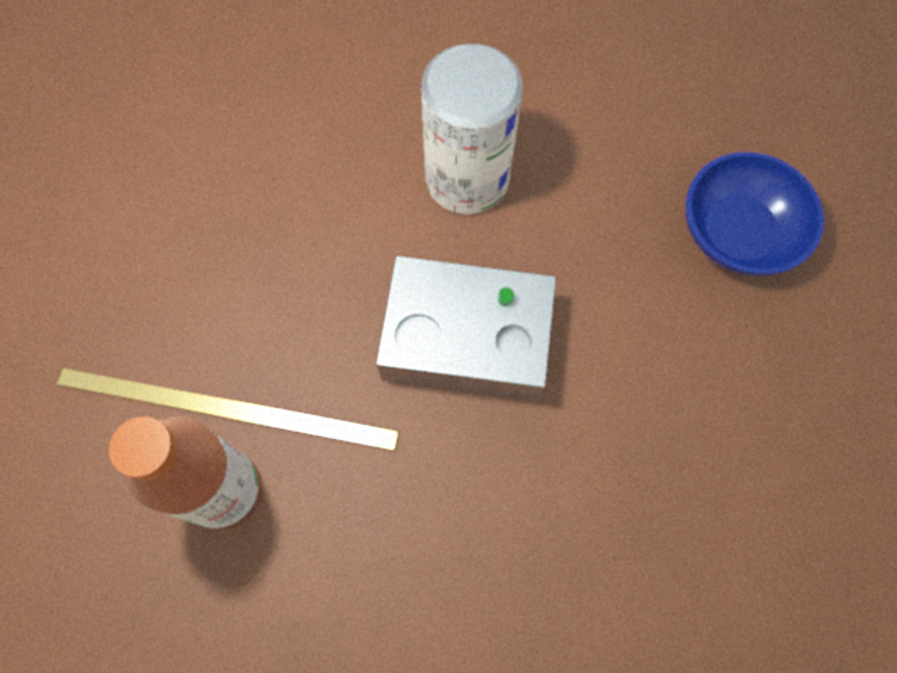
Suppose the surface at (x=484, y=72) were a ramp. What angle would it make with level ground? 0 deg.
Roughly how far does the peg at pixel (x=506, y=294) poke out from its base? 0.01 m.
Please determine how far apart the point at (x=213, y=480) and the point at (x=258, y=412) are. 0.12 m.
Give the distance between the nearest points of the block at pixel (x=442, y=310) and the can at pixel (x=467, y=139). 0.06 m.
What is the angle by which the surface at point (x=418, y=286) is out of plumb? 90 deg.
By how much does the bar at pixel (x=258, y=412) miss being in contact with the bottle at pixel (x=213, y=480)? 0.02 m.
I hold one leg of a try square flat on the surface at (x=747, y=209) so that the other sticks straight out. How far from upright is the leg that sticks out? 0 deg.
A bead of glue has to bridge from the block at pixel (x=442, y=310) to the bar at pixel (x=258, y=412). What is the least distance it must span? 0.04 m.
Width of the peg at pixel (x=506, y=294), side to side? 0.01 m.
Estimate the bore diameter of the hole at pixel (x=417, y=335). 0.03 m.
